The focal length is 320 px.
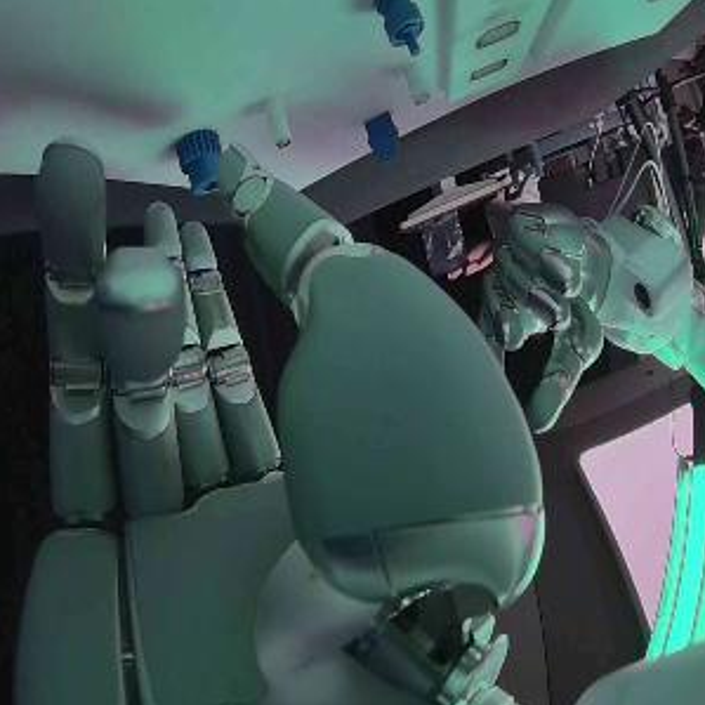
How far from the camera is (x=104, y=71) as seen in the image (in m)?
0.06

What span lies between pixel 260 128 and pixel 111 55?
0.300 feet

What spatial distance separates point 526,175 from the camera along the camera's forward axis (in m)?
1.22

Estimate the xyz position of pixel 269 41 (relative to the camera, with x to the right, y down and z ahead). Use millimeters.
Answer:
(-25, -86, 84)

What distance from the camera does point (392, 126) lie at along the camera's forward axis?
0.602ft

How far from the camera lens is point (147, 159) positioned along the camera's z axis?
11.4cm

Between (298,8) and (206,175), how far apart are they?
7.4cm

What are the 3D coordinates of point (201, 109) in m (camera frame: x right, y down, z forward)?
(-0.060, -0.080, 0.103)

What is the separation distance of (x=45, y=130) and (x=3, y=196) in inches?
2.26

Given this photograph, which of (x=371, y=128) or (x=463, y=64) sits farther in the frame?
(x=371, y=128)

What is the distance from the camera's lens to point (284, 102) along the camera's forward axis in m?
0.13

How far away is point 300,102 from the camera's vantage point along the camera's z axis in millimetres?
133

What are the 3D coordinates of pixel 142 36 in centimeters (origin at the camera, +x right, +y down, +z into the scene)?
(-5.5, -7.0, 5.5)

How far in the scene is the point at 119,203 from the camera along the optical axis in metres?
0.15

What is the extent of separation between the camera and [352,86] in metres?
0.14

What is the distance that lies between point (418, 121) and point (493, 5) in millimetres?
132

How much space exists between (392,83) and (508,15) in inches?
2.75

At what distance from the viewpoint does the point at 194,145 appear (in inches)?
4.52

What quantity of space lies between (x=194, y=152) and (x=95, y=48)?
0.07 m

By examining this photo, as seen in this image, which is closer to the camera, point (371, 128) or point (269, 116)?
point (269, 116)
